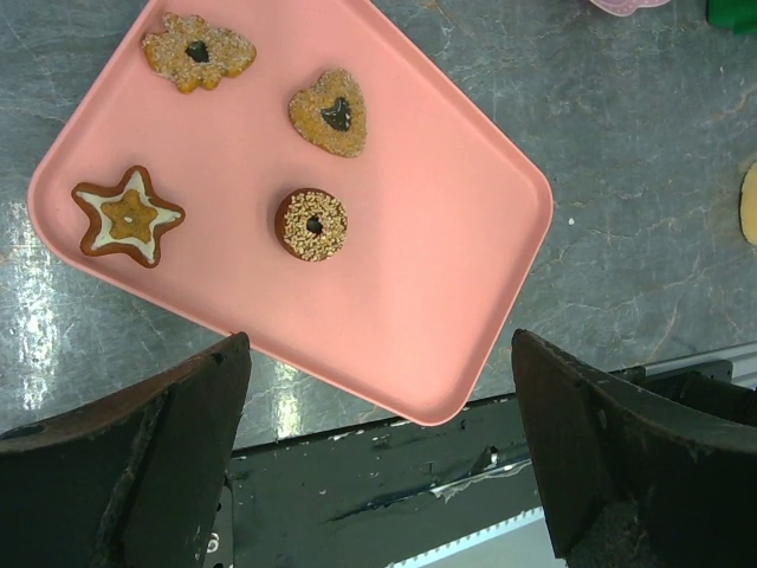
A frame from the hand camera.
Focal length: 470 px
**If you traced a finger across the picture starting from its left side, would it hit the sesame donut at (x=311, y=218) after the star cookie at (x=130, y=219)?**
yes

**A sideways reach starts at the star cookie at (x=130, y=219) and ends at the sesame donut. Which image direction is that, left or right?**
right

